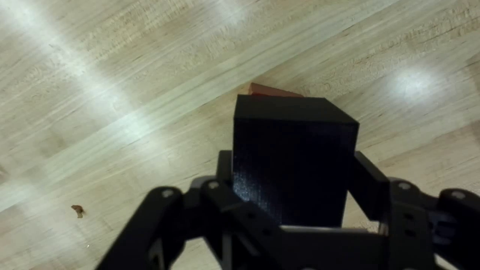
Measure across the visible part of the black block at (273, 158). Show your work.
Physical size: about 6.1 cm
Endpoints: (232, 156), (350, 163)
Apparent size = sqrt((350 - 232)^2 + (163 - 156)^2) = 118 px
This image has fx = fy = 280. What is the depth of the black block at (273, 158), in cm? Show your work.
Distance from the camera = focal length * physical size / apparent size = 280 * 6.1 / 118 = 14.5 cm
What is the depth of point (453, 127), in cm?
26.0
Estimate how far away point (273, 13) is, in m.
0.238
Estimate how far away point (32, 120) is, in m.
0.281
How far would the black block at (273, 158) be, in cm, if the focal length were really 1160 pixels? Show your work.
Distance from the camera = focal length * physical size / apparent size = 1160 * 6.1 / 118 = 60.0 cm
